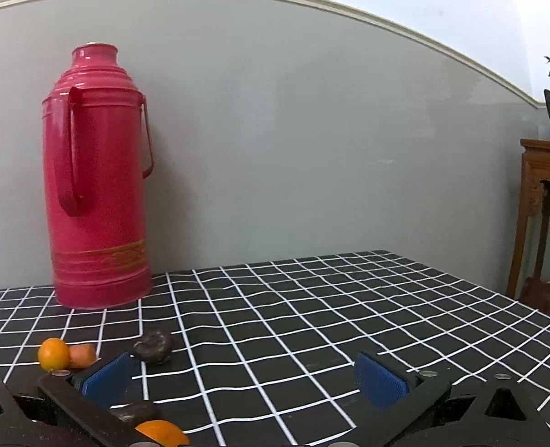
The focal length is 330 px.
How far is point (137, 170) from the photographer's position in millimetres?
434

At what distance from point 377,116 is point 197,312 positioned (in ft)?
1.864

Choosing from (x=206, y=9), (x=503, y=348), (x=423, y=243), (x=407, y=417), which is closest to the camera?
(x=407, y=417)

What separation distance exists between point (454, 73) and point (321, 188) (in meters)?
0.582

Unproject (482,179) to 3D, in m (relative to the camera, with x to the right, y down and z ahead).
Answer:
(0.631, -0.154, 0.895)

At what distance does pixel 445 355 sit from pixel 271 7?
0.661m

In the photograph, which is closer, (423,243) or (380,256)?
(380,256)

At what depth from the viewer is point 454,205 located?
2.780 ft

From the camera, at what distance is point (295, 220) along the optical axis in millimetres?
656

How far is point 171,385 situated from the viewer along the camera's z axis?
0.813 feet

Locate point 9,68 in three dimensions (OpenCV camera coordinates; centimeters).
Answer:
(-44.6, -29.6, 41.3)

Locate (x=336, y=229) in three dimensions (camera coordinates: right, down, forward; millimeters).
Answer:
(127, 12, 696)

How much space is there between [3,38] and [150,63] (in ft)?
0.977

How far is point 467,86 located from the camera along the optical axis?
0.835 metres

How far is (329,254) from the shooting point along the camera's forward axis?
69.5 centimetres

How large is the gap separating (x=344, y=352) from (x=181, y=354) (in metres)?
0.160

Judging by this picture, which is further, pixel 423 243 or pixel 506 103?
pixel 506 103

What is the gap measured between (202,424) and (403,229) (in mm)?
684

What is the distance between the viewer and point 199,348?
1.031 ft

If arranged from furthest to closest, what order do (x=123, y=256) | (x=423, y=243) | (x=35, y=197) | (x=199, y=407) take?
(x=423, y=243) > (x=35, y=197) > (x=123, y=256) > (x=199, y=407)

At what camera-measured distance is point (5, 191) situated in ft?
1.441

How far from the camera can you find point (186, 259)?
58.0cm

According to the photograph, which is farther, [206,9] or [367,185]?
[367,185]
